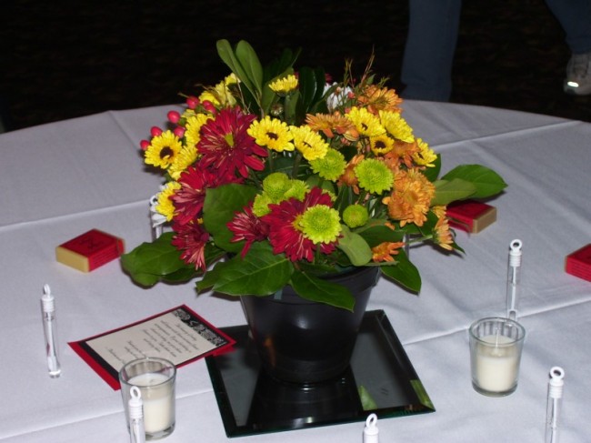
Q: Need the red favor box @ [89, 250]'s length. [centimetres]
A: 8cm.
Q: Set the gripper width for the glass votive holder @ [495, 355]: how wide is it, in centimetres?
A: 5cm.
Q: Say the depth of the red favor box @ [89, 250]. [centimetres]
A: 175cm.
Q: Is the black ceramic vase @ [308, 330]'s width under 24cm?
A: Yes.
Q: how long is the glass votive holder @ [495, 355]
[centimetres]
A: 8cm.
